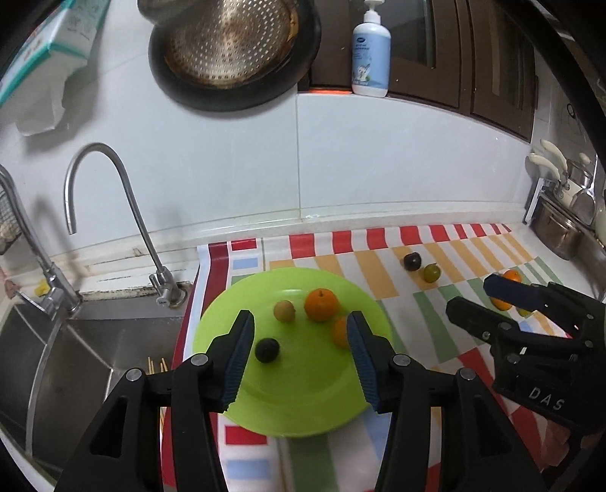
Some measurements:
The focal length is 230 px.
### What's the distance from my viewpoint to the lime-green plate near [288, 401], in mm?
194 mm.

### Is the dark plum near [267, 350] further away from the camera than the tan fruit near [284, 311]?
No.

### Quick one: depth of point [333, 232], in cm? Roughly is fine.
39 cm.

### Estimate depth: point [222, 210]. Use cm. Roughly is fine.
36 cm.

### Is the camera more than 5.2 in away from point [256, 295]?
Yes.

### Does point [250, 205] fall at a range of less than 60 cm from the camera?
Yes.

